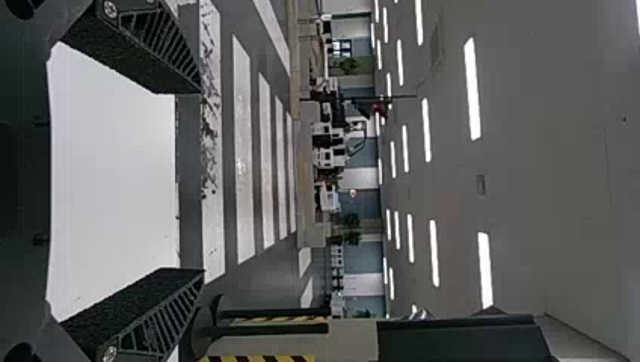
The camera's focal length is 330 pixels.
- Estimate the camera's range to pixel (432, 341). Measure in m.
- 1.453 m
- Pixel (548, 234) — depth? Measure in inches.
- 105.1 in
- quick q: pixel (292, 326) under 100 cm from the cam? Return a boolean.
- false
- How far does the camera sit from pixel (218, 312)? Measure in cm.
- 248.1 cm
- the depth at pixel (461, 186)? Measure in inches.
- 185.3 in
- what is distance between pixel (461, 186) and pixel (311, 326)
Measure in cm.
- 338.5 cm
